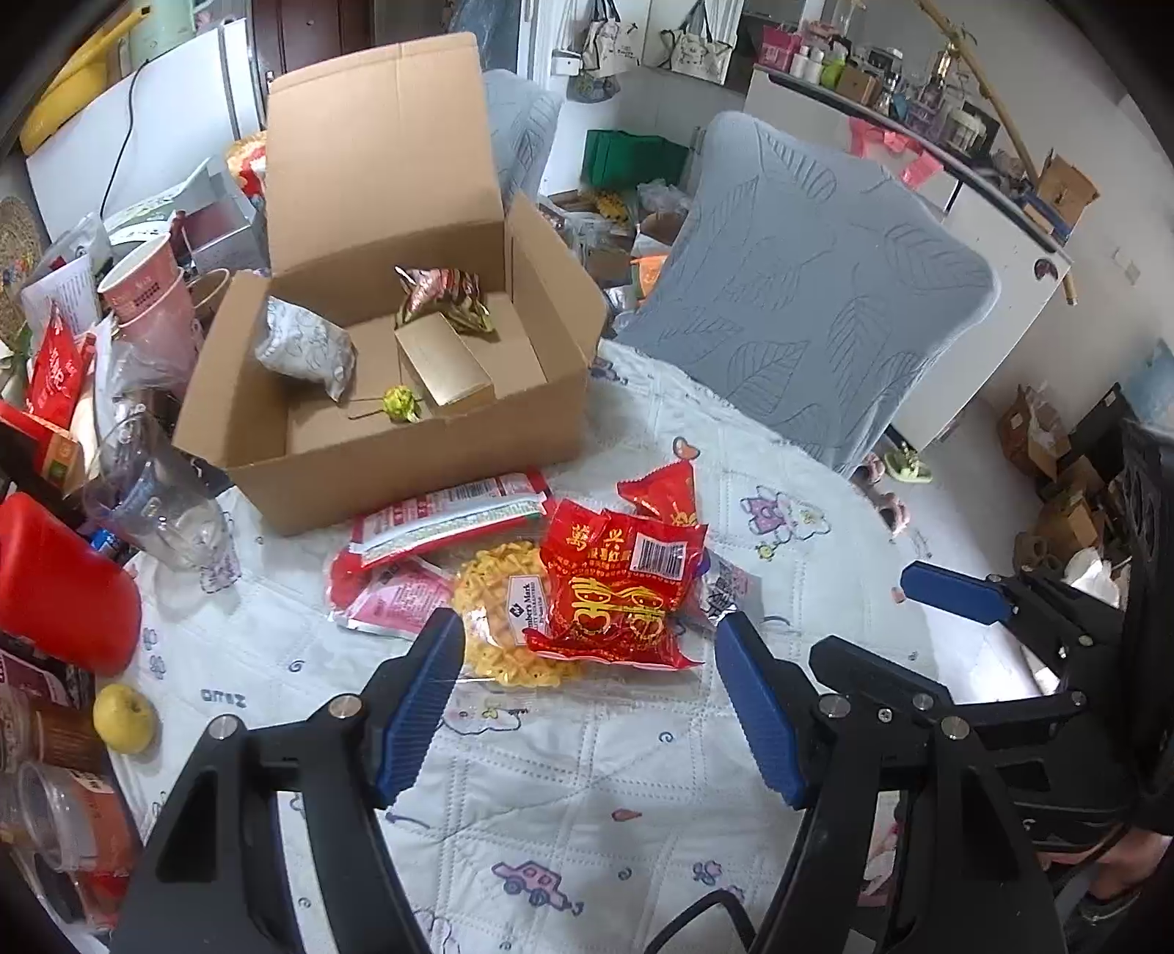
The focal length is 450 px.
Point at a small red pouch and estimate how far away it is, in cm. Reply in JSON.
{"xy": [660, 492], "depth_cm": 27.8}
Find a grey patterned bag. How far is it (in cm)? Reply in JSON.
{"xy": [304, 345], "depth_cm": 29.2}
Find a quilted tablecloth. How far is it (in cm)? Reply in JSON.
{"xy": [587, 807], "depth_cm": 20.7}
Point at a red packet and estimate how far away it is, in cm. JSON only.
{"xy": [624, 587], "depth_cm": 23.7}
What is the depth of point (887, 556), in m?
0.312
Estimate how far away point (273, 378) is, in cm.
30.0
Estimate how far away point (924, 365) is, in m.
0.425
